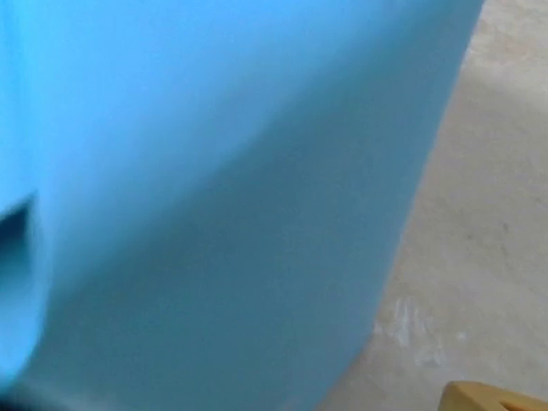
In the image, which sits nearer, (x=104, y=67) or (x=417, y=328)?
(x=104, y=67)

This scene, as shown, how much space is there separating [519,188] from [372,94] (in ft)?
0.57

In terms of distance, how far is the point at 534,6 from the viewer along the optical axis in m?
0.26

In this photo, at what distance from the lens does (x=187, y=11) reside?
4.7 cm

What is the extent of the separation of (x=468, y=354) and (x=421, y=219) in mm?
51

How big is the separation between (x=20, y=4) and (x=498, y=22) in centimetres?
25.0

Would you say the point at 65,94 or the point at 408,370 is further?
the point at 408,370

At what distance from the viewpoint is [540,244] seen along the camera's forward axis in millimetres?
203

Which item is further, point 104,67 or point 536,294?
point 536,294

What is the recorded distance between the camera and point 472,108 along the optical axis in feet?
0.77

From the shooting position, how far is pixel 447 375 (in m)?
0.18

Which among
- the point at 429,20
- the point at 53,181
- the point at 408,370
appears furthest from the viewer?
the point at 408,370

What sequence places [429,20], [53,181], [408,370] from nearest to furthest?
[53,181] < [429,20] < [408,370]

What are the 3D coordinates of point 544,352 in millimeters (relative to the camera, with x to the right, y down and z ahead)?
(87, 47, 185)

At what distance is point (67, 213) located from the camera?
0.04m

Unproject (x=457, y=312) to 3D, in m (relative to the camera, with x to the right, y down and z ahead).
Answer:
(0.062, 0.036, 0.192)

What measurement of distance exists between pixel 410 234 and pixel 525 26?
117mm

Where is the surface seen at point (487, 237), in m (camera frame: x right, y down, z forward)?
(0.076, 0.012, 0.205)

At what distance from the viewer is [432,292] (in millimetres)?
196

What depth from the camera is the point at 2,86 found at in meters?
0.04

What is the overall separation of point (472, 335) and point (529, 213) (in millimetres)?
53

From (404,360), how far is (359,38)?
0.499ft

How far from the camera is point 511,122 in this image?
22.9cm
